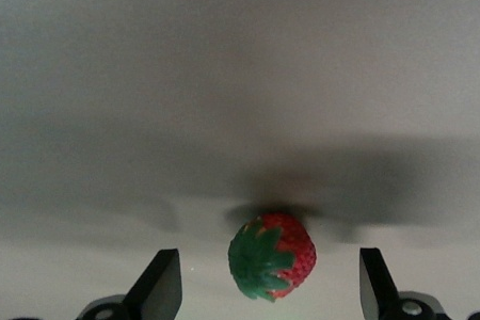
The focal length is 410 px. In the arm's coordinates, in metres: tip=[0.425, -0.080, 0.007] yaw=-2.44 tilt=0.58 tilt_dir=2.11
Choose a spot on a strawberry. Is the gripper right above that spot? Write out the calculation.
Strawberry: pixel (271, 256)
Spot straight below the gripper: (269, 263)
Gap right in the image: about 0.002 m
Gap up in the image: about 0.015 m
Image right, in the arm's axes = (cos(yaw), sin(yaw)) = (cos(-2.44), sin(-2.44)) = (-0.764, -0.645)
Image up, in the arm's axes = (-sin(yaw), cos(yaw)) = (0.645, -0.764)
Move = gap right * image right + gap up * image up = 0.002 * (-0.764, -0.645) + 0.015 * (0.645, -0.764) = (0.008, -0.013) m
Target = tip + move = (0.425, -0.080) + (0.008, -0.013) = (0.433, -0.093) m
Distance to move = sqrt(0.008^2 + (-0.013)^2) = 0.015 m
Lined up (within 0.02 m)? 0.015 < 0.02, so yes
